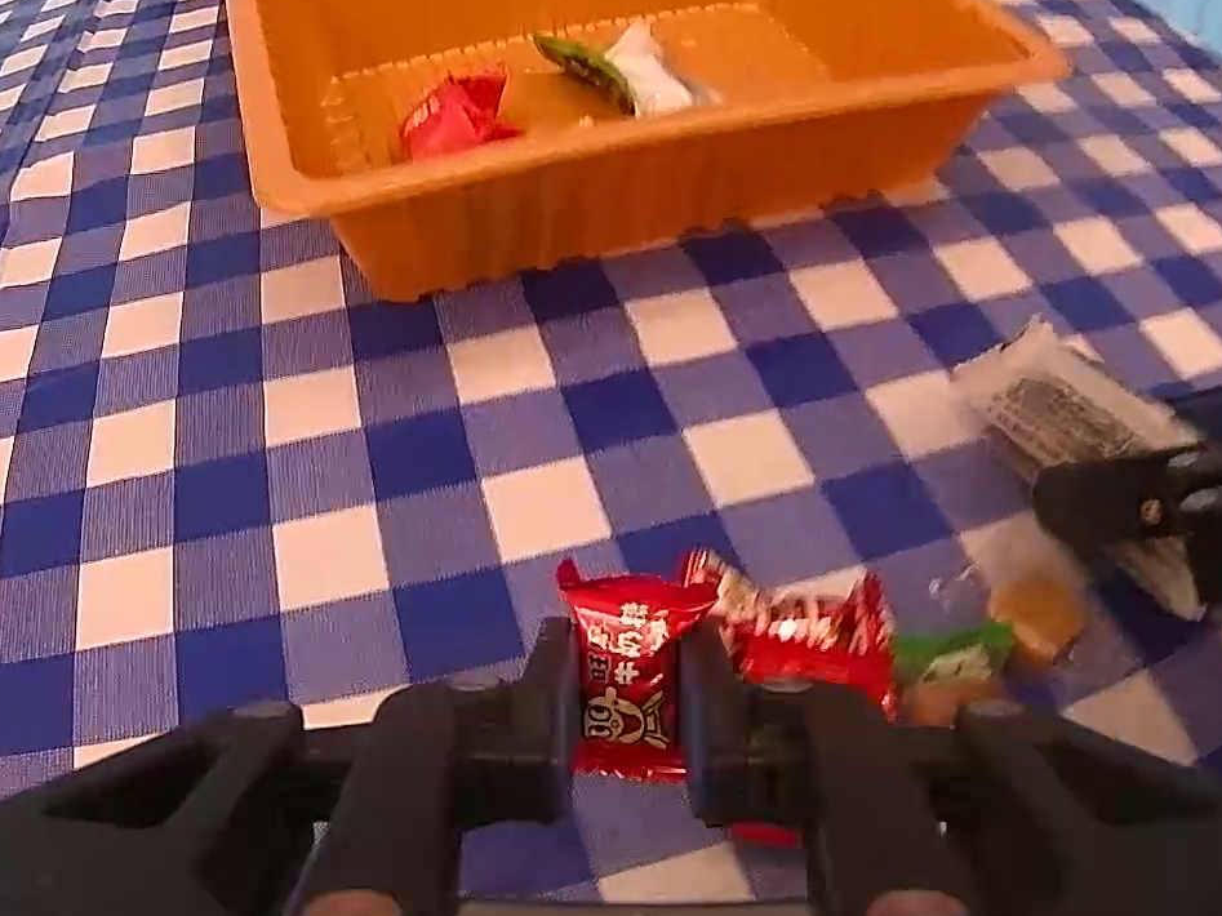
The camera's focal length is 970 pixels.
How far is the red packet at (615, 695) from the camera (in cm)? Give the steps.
Physical span ~ 3.2 cm
Opposite edges: (603, 771), (636, 575)
Span in the image = sqrt((636 - 603)**2 + (771 - 575)**2) = 199 px
Distance = focal length * physical span / span in the image = 970 * 3.2 / 199 = 15.6 cm
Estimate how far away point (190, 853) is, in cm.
6.4
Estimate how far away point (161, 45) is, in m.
0.447
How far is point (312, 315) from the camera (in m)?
0.297
